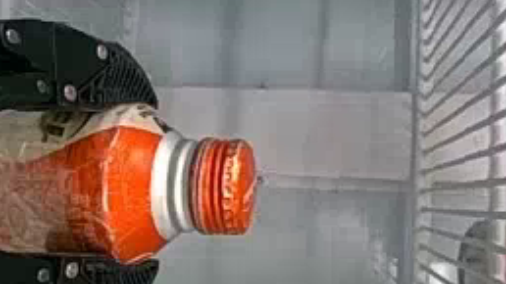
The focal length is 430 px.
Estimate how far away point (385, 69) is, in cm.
42.2
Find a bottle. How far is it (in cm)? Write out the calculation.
Position in the image: (75, 183)
Opposite edges: (95, 114), (95, 251)
Size in the image = 251 − 114 = 137 px
Actual size ≈ 4.4 cm
Distance = focal length × actual size / size in the image = 430 × 4.4 / 137 = 13.8 cm
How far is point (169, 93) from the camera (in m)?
0.415
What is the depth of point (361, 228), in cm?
40.7
